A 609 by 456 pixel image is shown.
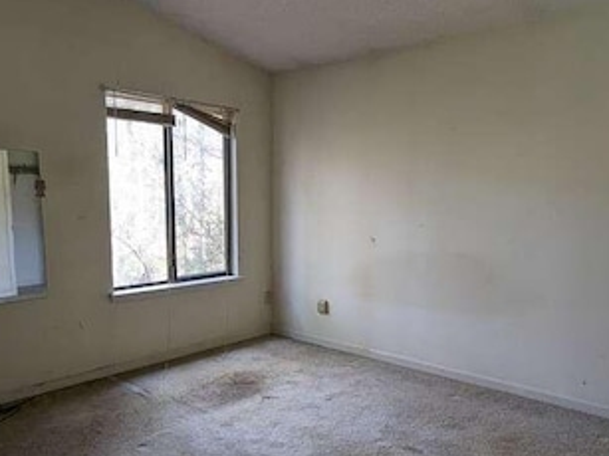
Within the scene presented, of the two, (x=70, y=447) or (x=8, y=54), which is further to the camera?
(x=8, y=54)

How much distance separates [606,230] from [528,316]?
27.7 inches

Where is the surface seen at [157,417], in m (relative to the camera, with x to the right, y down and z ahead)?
(-0.86, 1.12, 3.11)

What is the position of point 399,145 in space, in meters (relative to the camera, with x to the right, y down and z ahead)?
(0.71, -0.60, 3.99)

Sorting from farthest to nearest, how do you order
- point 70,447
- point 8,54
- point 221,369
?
point 221,369 → point 8,54 → point 70,447

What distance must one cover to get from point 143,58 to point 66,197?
113cm

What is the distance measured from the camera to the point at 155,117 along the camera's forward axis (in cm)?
406

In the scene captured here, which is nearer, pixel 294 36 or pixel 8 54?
pixel 8 54

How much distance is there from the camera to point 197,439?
2828 mm

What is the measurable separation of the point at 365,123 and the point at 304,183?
785mm

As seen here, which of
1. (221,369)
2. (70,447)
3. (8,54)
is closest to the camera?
(70,447)

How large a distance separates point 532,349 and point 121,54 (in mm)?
3382

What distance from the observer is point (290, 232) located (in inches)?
189

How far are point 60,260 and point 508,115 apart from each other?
3.06m

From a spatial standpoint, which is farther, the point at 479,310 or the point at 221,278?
the point at 221,278

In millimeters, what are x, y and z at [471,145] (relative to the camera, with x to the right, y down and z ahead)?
(1121, -544, 3609)

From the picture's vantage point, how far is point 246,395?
136 inches

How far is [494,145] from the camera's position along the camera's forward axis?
3.50 meters

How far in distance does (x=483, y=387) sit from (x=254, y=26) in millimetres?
3003

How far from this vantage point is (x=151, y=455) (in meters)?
2.65

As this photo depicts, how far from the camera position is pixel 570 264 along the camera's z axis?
3.19 metres

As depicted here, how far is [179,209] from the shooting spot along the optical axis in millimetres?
4289

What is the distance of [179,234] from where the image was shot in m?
4.32
